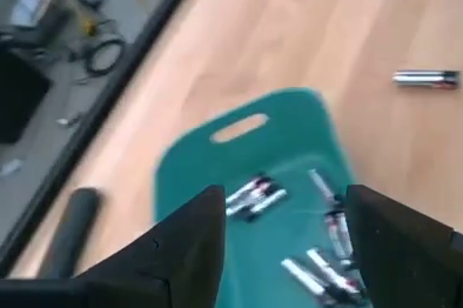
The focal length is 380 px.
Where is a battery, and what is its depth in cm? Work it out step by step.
Pixel: (436, 79)
Endpoints: (394, 77), (459, 80)
Span in pixels = √((459 - 394)² + (80 - 77)²) = 65 px
Real span ≈ 5.2 cm
Depth = focal length · real span / span in pixels = 380 · 5.2 / 65 = 30.4 cm
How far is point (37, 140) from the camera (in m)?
2.27
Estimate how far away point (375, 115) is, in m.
0.33
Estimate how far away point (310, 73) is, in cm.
39.2
